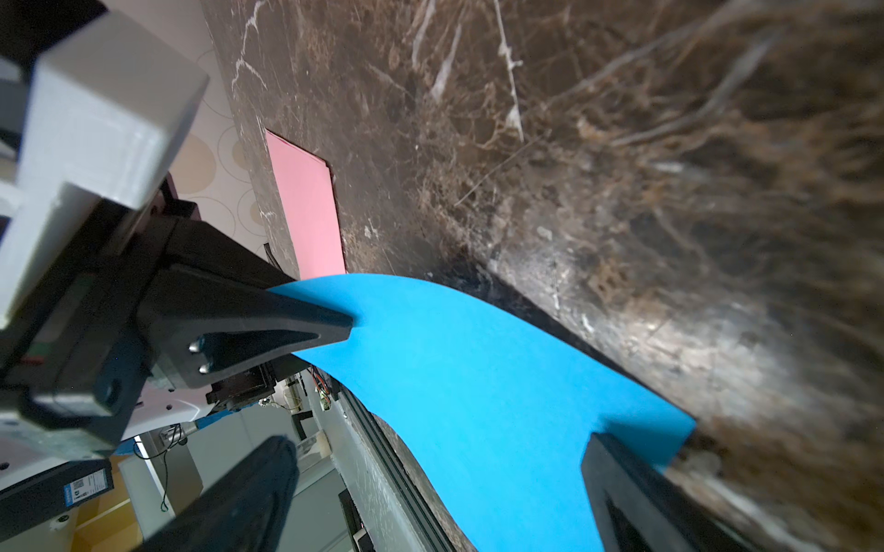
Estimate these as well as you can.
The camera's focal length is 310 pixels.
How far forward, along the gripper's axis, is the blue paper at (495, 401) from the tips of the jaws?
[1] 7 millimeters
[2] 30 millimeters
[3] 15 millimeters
[2]
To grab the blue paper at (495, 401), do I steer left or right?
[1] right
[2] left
[1]
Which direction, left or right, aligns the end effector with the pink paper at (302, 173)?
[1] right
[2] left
[2]
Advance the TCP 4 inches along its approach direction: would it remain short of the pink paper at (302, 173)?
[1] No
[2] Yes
[2]
